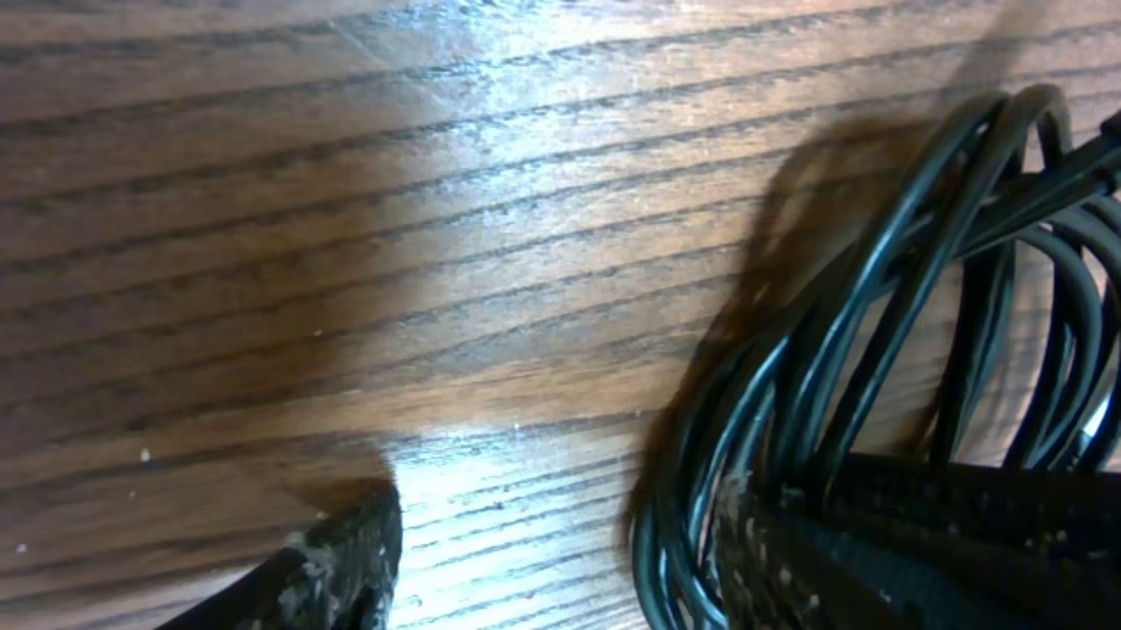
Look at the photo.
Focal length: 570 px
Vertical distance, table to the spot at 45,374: 0.0 centimeters
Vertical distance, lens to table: 8.6 centimeters
